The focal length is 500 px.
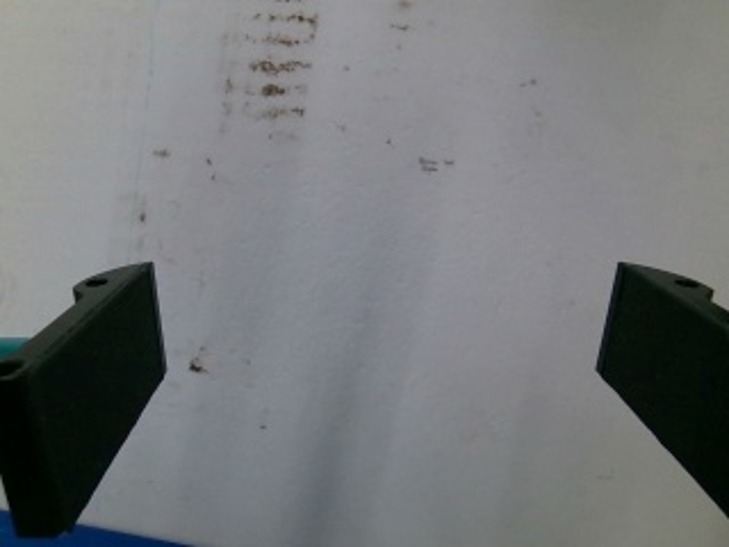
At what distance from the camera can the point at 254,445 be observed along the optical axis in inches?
9.09

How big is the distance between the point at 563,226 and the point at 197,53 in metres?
0.189

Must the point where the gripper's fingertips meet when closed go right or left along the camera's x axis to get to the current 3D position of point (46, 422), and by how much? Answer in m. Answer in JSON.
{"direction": "left", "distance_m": 0.045}

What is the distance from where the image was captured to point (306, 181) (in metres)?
0.230

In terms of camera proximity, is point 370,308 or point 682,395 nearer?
point 682,395

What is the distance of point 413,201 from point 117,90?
151 millimetres

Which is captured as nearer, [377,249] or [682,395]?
[682,395]

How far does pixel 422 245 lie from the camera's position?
0.230 m

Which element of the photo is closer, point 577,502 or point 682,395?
point 682,395

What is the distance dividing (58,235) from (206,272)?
7.6 centimetres

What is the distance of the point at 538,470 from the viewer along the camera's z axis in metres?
0.231

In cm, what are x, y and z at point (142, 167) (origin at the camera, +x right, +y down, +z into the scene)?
(-10.6, -5.1, 23.0)

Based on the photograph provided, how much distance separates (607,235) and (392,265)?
0.098 m

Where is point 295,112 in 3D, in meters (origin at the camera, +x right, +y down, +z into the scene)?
(-0.033, -0.075, 0.230)

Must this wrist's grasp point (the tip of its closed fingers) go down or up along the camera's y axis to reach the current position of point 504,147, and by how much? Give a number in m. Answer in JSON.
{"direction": "up", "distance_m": 0.065}

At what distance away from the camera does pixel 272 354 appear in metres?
0.231

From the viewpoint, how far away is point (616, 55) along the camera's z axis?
0.229 m

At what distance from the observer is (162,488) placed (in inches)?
9.10

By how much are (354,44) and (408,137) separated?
0.051 m

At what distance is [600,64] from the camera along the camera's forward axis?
0.753 feet

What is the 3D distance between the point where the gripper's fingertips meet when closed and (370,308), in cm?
11.7

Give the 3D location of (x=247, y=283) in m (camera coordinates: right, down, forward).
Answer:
(-0.055, 0.005, 0.230)

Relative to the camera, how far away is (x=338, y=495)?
0.758 feet

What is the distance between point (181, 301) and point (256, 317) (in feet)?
0.121

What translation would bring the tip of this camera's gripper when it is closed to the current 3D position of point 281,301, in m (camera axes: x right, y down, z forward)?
(-0.042, 0.006, 0.117)
